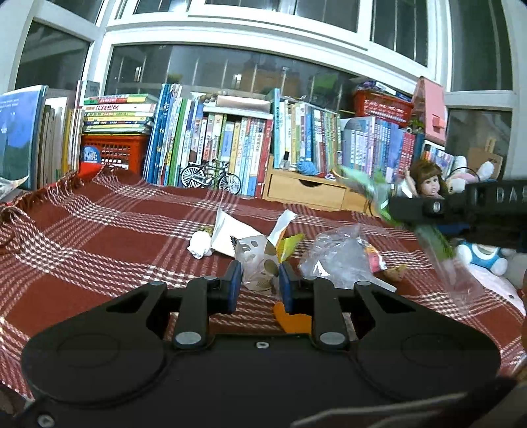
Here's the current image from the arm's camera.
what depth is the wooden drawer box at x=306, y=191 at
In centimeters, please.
72.0
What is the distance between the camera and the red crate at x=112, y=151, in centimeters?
61.3
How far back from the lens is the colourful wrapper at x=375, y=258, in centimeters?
38.6
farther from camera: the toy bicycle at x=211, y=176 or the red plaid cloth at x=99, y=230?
toy bicycle
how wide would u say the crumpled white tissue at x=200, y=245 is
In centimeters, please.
3.0
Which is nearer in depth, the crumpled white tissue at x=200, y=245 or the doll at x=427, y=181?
crumpled white tissue
